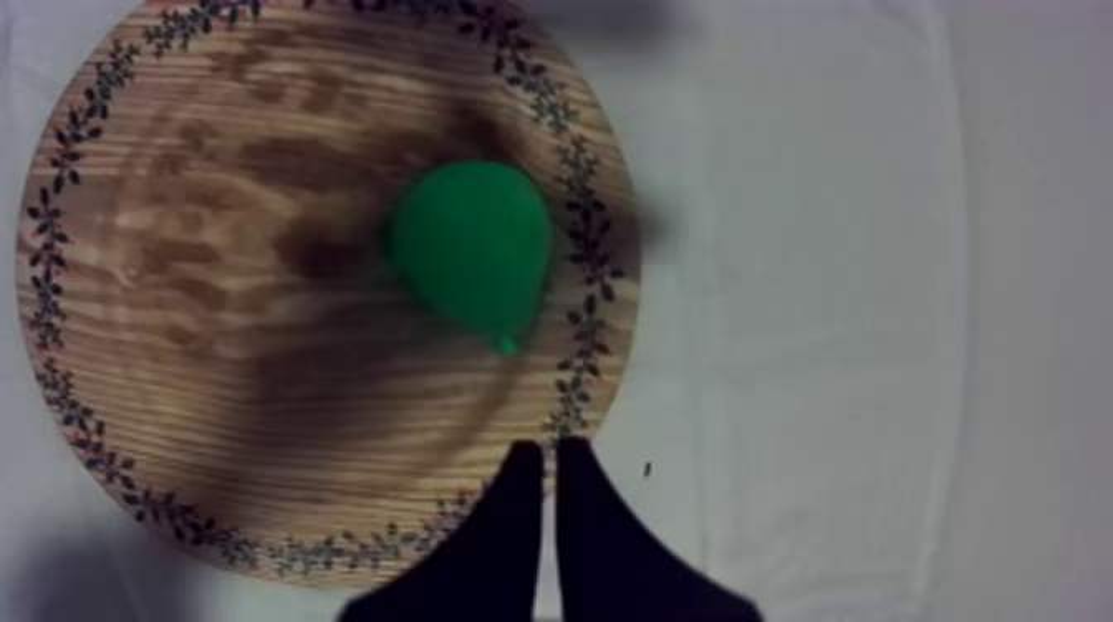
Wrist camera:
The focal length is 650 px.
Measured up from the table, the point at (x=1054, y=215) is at 2.3 inches.
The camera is 11.4 inches above the table.
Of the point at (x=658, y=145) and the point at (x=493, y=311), the point at (x=658, y=145) is lower.
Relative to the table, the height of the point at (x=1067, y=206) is 2.6 inches.
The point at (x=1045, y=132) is 2.1 inches above the table.
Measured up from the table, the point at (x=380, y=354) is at 0.0 inches.
